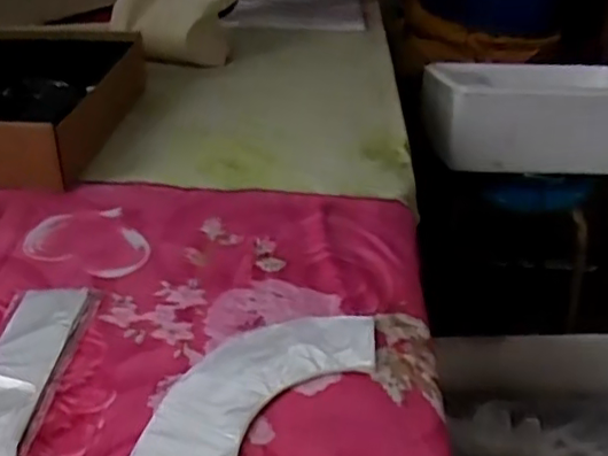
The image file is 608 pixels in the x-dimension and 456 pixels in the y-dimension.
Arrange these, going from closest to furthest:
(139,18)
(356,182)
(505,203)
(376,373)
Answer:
(376,373)
(356,182)
(139,18)
(505,203)

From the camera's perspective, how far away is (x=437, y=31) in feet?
5.25

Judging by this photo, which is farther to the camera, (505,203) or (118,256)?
(505,203)

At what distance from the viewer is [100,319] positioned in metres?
0.59

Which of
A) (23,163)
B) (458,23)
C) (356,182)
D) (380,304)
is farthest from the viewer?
(458,23)

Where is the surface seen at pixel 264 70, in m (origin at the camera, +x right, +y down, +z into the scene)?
(-0.065, -0.257, 1.114)

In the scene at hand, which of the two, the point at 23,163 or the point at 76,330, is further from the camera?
the point at 23,163

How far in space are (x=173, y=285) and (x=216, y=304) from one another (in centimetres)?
4.8

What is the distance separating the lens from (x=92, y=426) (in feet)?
1.62

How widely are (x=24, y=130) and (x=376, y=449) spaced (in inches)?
18.97

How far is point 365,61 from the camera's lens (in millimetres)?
1175

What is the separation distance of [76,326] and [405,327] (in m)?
0.28

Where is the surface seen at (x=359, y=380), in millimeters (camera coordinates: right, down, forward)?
(42, 117, 540)

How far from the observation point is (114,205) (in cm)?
73.3

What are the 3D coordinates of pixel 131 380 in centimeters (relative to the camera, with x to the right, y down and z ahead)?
(-13.3, 11.8, 53.1)

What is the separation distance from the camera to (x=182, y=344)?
1.863 feet

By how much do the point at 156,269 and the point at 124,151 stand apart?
25.3 centimetres

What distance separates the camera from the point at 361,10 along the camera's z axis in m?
1.42

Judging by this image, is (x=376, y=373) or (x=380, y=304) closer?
(x=376, y=373)

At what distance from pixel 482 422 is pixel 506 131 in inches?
18.43

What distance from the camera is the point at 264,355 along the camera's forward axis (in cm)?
55.0

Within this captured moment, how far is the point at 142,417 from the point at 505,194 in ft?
2.97

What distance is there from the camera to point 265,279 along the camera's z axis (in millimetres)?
641
